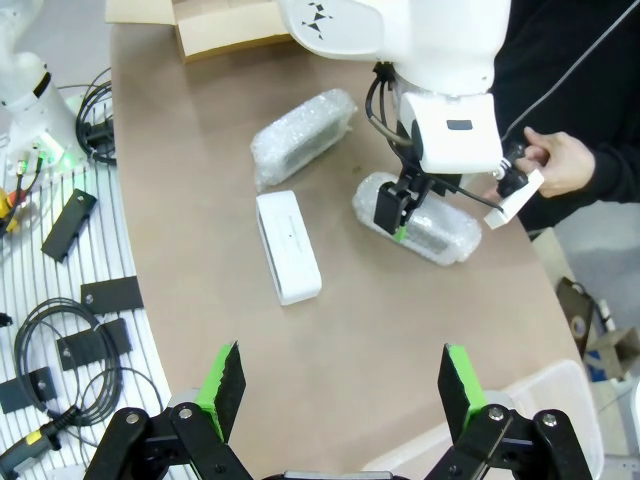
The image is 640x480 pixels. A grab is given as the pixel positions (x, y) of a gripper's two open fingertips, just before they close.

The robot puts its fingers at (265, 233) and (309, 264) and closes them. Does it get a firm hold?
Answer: No

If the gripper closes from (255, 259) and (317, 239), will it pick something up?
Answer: Yes

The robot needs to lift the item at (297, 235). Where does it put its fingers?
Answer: [[260, 255], [313, 242]]

